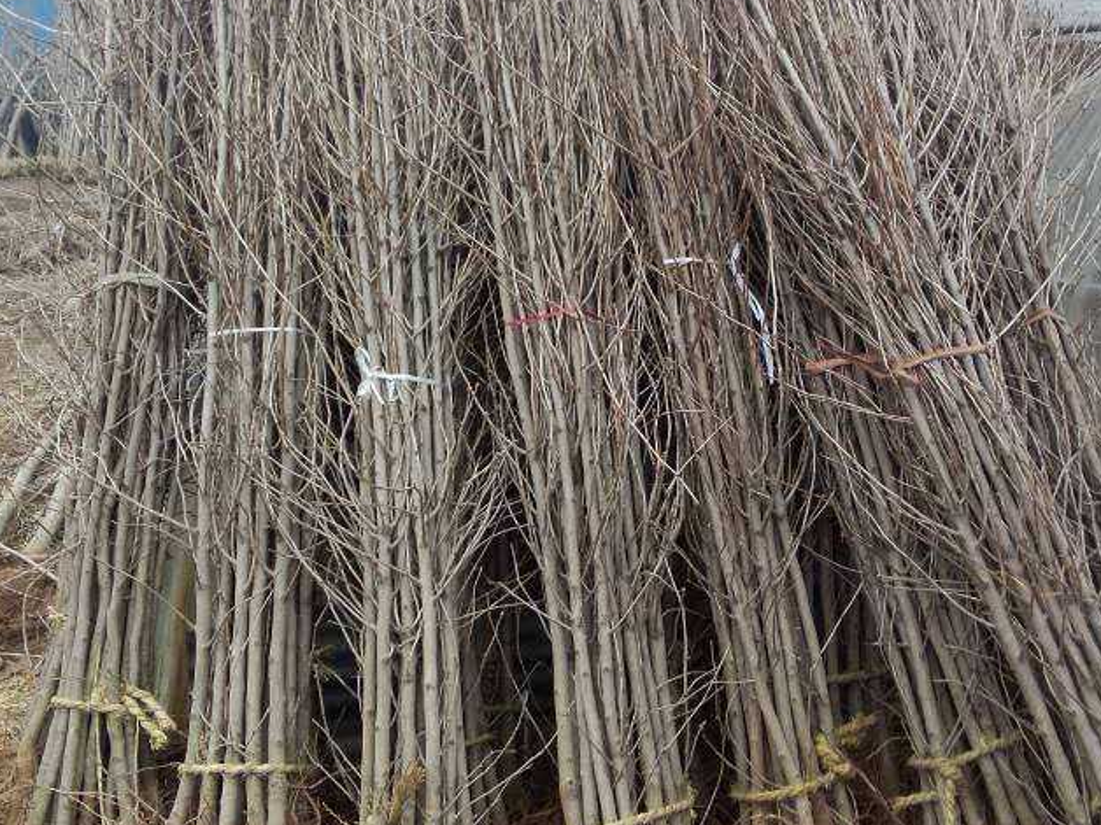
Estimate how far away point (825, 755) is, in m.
2.701
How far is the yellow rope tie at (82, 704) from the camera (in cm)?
290.8
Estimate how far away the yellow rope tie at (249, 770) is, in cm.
269.5
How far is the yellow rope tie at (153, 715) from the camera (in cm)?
292.6
